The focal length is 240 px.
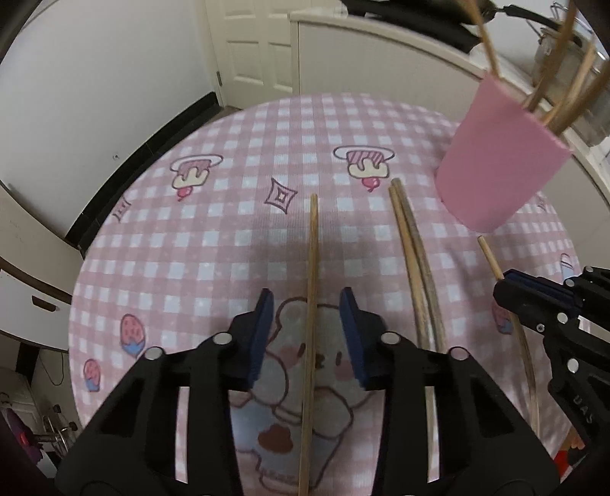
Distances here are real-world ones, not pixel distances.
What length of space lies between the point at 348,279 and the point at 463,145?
0.411 feet

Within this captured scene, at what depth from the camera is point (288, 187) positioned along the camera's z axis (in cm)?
17.6

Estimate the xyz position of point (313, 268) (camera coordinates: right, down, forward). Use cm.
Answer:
(0.4, 2.0, 14.4)

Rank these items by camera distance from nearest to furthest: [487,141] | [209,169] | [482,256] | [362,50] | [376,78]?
[487,141] < [482,256] < [209,169] < [362,50] < [376,78]

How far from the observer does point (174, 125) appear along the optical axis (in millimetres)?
1208

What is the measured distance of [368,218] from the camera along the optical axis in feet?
0.536

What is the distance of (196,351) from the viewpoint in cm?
6.8

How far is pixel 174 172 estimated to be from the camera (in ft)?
0.615

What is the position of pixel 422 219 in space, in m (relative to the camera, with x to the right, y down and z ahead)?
(0.087, -0.012, 0.163)

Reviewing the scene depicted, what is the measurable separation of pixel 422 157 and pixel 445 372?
0.620 ft

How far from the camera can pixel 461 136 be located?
0.133 meters

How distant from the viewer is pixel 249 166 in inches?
7.33

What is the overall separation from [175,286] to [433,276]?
0.175 m

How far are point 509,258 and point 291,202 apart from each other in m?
0.192

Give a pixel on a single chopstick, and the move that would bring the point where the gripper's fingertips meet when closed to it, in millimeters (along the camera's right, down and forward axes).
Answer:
[313, 267], offset (4, -15, 14)

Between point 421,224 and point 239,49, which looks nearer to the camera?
point 421,224

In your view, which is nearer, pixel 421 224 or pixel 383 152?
pixel 421 224

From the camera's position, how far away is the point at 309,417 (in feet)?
0.343
